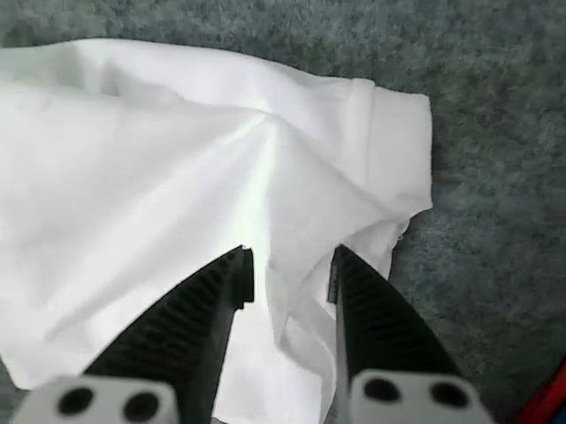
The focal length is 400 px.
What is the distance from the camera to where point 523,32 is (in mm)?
147

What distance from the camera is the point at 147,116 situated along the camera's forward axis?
0.495 feet

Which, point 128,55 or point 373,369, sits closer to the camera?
point 373,369

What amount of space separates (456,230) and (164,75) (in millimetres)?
136

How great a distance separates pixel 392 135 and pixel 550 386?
153 millimetres

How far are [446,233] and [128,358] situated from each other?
13.9 cm

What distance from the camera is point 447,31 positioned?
14.8 centimetres

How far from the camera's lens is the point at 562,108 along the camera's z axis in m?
0.15

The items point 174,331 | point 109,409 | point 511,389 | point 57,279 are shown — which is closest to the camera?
point 109,409

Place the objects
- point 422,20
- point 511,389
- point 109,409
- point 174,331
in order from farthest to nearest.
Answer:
point 511,389
point 422,20
point 174,331
point 109,409

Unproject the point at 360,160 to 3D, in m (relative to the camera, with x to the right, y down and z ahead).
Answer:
(0.032, -0.018, 0.155)

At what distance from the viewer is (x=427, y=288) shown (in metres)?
0.18

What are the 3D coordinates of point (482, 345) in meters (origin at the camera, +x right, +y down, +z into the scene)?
(0.098, 0.067, 0.194)

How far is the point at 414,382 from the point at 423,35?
0.12m

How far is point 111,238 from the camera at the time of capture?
0.547 ft

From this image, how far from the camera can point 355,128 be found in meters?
0.15

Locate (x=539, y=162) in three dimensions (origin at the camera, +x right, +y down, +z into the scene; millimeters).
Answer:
(106, -17, 163)

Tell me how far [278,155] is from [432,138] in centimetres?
6.3

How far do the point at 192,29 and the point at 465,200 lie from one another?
130 millimetres

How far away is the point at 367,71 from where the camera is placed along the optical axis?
0.15 meters

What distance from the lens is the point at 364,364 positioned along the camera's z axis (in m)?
0.08

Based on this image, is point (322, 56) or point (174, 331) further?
point (322, 56)

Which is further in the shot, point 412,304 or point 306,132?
point 412,304
